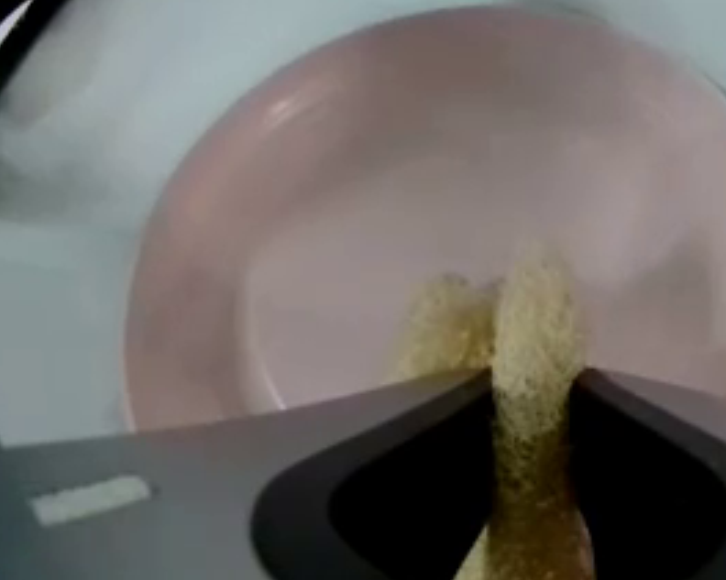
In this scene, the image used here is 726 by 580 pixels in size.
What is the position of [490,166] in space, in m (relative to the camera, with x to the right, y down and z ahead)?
(0.057, -0.056, 0.181)

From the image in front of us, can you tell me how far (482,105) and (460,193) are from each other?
0.04m

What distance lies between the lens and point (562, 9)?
0.510 feet

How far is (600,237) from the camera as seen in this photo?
0.15 metres

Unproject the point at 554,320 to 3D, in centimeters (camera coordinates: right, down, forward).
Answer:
(4.6, 0.9, 9.8)

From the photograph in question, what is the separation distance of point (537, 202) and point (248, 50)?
0.640 ft

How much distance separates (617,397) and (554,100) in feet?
0.47

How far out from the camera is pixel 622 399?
0.08 metres

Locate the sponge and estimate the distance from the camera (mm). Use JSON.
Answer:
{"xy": [532, 364], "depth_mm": 98}

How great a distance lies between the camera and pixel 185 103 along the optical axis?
246 millimetres

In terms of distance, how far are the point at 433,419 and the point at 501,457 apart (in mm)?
35

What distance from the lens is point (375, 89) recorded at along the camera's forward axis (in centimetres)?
20.2

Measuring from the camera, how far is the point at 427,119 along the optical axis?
0.19 metres

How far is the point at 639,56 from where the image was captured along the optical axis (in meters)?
0.13

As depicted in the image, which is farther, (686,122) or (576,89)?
(576,89)

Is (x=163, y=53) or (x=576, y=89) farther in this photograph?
(x=163, y=53)

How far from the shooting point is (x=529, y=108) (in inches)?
6.69
